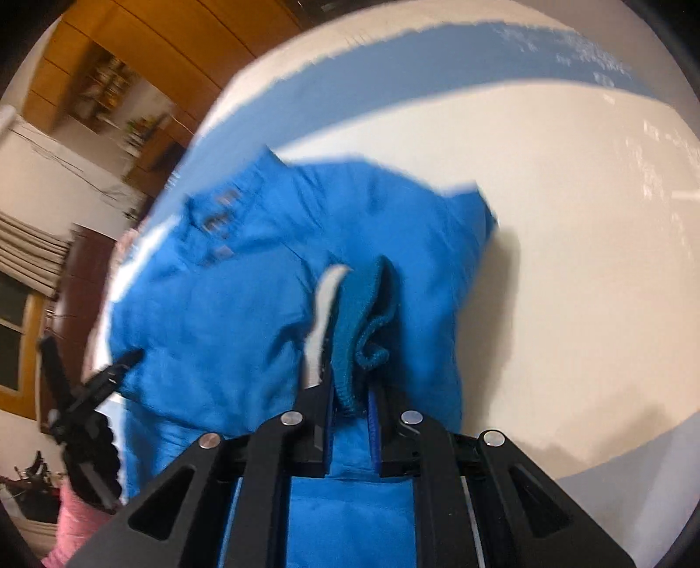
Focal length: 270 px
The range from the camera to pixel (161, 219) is 17.5 in.
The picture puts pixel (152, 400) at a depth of 7.6 in.
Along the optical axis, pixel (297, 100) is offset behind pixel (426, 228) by 8.7 in.
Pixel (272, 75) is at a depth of 19.2 in.
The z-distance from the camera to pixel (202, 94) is 54.1 in.
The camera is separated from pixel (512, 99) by 7.5 in.
